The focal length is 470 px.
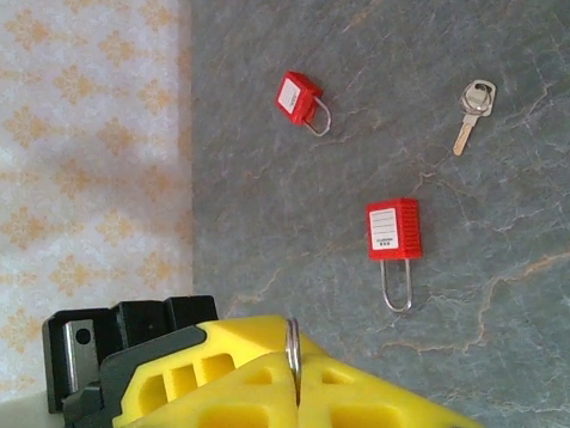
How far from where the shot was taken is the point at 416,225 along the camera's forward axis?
35.0 cm

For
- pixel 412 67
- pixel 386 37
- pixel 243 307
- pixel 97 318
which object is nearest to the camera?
pixel 97 318

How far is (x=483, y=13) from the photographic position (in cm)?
30.6

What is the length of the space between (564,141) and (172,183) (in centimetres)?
62.6

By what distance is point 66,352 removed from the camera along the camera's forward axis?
0.566ft

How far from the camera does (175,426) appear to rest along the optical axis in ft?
0.218

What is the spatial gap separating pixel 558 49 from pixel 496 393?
0.715ft

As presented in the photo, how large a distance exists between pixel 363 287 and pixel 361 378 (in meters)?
0.332

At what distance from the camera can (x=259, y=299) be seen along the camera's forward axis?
550 mm

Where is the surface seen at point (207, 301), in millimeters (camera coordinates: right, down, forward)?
(-34, 39, 210)

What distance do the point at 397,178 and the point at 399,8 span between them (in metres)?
0.137

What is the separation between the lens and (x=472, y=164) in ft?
1.031

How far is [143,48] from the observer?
0.765m

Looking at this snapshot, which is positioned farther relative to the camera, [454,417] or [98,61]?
[98,61]

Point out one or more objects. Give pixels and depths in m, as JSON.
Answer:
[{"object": "loose key", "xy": [471, 116], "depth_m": 0.313}]

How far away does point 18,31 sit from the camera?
0.666 meters

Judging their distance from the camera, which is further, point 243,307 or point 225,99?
point 225,99

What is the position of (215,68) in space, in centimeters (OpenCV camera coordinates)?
(-9.7, -20.4, 65.2)
